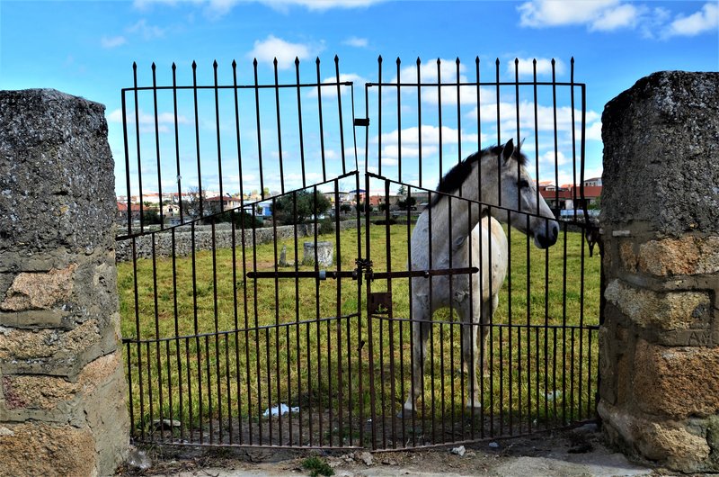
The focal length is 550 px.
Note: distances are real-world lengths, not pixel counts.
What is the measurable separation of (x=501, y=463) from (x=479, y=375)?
1.72 metres

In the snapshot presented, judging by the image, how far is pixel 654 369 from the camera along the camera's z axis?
10.4 feet

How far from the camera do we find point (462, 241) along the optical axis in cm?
449

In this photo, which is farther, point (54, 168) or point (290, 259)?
point (290, 259)

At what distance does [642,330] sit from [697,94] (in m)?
1.38

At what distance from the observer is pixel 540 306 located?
8.54 metres

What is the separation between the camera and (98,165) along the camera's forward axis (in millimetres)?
3219

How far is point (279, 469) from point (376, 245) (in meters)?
15.2

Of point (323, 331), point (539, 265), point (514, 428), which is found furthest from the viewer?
point (539, 265)

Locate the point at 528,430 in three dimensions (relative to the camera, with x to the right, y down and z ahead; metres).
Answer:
(1.21, 1.38, 3.94)

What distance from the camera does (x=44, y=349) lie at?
2967mm

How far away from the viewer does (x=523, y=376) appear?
217 inches

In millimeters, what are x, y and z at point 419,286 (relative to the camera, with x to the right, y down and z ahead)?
(501, 403, 4605)

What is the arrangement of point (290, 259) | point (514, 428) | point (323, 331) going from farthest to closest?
point (290, 259), point (323, 331), point (514, 428)

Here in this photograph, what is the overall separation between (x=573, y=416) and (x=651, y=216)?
1.87m

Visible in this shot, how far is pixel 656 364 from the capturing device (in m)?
3.15

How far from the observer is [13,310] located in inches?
117

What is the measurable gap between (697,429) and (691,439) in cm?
7

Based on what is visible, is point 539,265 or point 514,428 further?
point 539,265

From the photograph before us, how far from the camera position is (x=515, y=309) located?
844 centimetres

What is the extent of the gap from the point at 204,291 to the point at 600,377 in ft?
26.8

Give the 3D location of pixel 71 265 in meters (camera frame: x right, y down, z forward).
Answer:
(-1.57, 0.14, 2.99)

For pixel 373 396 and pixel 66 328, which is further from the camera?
pixel 373 396
